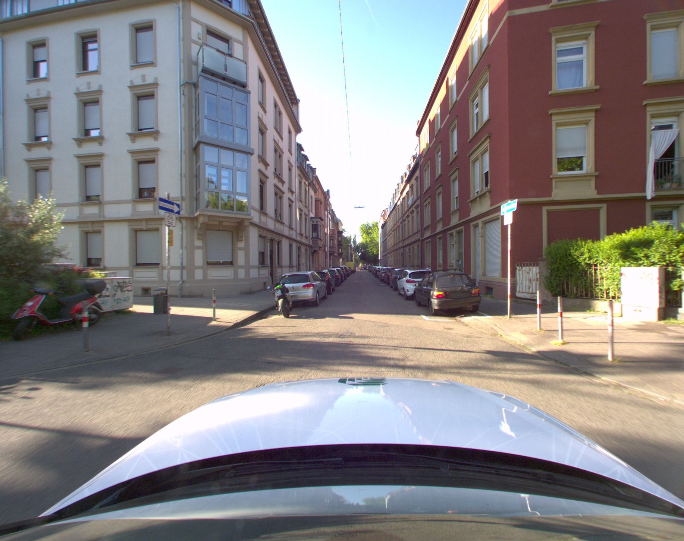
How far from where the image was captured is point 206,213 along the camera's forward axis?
13.7 m

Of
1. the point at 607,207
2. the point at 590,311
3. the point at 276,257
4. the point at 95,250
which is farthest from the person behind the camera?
the point at 276,257

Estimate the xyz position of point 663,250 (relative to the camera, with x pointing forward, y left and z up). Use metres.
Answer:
(6.74, -7.92, 0.49)

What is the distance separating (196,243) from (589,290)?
1605 cm

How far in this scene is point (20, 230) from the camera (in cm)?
836

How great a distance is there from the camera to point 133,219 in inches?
594

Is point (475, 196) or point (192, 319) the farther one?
point (475, 196)

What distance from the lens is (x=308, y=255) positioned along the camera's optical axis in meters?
33.8

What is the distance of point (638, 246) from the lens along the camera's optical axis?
724 cm

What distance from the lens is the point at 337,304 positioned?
39.9 ft

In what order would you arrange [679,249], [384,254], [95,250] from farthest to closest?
[384,254], [95,250], [679,249]

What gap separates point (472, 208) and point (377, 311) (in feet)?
28.7

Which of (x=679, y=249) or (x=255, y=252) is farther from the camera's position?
(x=255, y=252)

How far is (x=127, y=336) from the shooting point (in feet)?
23.0

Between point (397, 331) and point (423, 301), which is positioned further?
point (423, 301)

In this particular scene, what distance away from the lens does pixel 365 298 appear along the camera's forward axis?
14.1m

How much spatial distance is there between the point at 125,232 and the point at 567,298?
1939 centimetres

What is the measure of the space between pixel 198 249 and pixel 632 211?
18.4 metres

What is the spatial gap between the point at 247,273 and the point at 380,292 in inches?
302

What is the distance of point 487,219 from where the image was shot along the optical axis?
524 inches

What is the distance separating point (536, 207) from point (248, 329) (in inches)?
443

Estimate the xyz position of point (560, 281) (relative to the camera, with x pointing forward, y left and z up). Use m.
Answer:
(9.41, -7.36, -0.38)

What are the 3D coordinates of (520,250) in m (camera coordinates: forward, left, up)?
(11.13, -7.05, 0.79)
